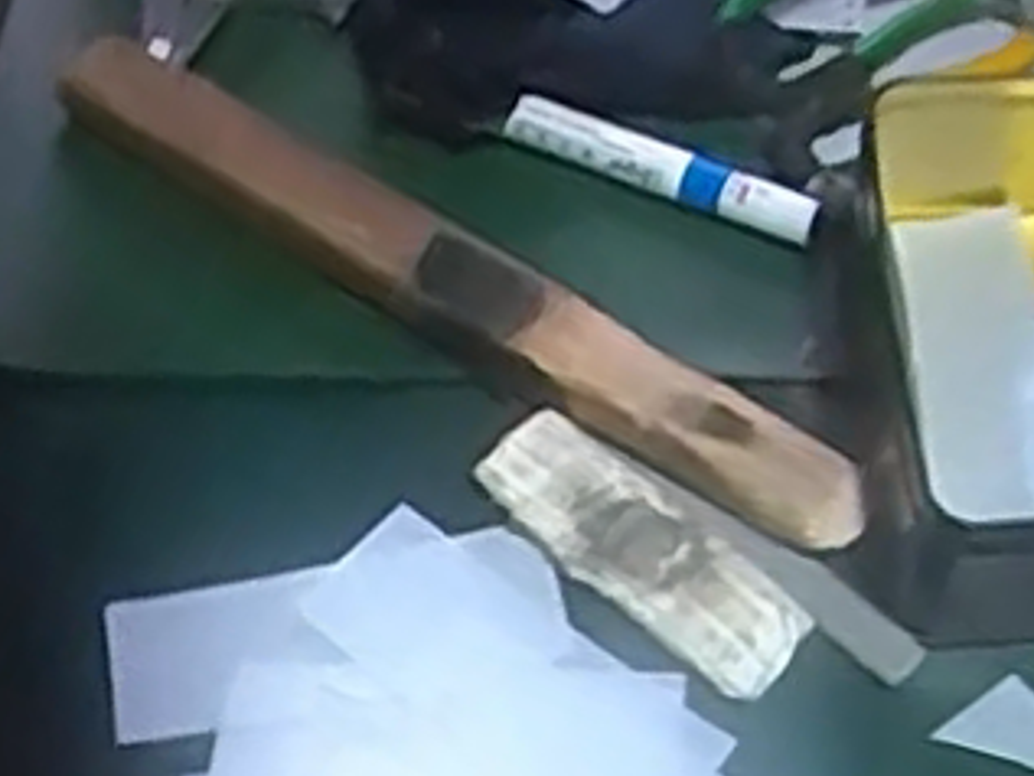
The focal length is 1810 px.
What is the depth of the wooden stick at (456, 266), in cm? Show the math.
Edges: (68, 67), (864, 526)
True size across the line of sight: about 26.4 cm
Size in the image = sqrt((864 - 68)^2 + (526 - 67)^2) = 919 px
Depth = focal length * true size / size in the image = 1810 * 26.4 / 919 = 52.0 cm
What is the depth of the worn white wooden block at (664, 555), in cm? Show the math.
Edges: (501, 438), (792, 661)
True size across the line of sight: about 10.0 cm
Size in the image = sqrt((792 - 501)^2 + (661 - 438)^2) = 367 px
Depth = focal length * true size / size in the image = 1810 * 10.0 / 367 = 49.3 cm
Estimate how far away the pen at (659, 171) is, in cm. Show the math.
Edges: (506, 115), (815, 227)
True size across the line of sight: about 9.9 cm
Size in the image = sqrt((815 - 506)^2 + (227 - 115)^2) = 329 px
Depth = focal length * true size / size in the image = 1810 * 9.9 / 329 = 54.5 cm
